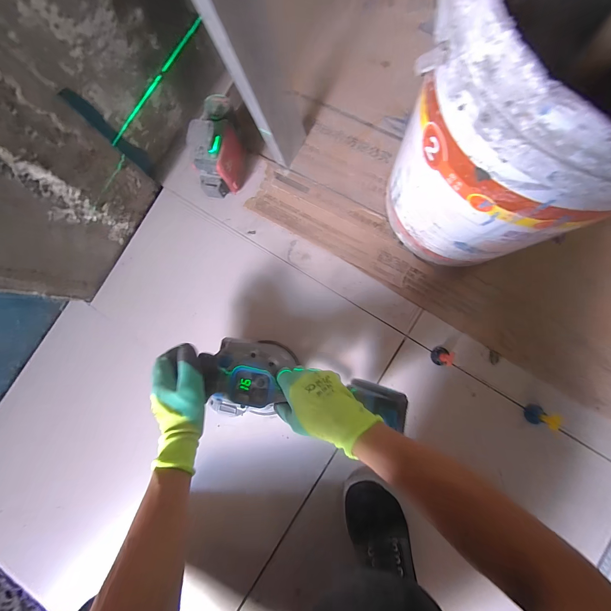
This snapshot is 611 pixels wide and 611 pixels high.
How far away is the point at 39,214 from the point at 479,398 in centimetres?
75.9

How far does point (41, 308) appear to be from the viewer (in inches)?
21.40

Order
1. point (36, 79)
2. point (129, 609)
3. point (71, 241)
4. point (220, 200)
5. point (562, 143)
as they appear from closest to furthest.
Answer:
1. point (562, 143)
2. point (129, 609)
3. point (36, 79)
4. point (71, 241)
5. point (220, 200)

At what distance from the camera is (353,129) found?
22.00 inches

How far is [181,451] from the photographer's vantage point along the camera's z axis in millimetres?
358

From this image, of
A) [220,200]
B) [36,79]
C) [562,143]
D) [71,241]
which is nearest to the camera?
[562,143]

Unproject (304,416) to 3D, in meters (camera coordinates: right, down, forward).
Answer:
(-0.002, 0.147, 0.372)

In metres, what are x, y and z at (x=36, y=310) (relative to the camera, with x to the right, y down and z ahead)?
(-0.515, 0.009, 0.536)

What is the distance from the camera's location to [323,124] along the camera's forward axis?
0.56 metres

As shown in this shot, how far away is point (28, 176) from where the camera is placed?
0.37 metres

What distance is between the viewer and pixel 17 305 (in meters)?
0.51

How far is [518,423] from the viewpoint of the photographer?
0.49m

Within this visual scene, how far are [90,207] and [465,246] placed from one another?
23.78 inches

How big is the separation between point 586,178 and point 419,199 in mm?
206

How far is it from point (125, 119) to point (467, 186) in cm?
54.1

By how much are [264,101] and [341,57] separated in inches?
11.18

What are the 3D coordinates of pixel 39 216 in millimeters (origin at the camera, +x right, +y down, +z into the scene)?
(-386, -129, 408)

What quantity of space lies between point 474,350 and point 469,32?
1.489 feet

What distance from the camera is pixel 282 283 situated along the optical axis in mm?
555

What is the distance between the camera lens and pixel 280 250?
0.56m

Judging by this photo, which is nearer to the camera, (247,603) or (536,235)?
(536,235)

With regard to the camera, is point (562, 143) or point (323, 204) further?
point (323, 204)
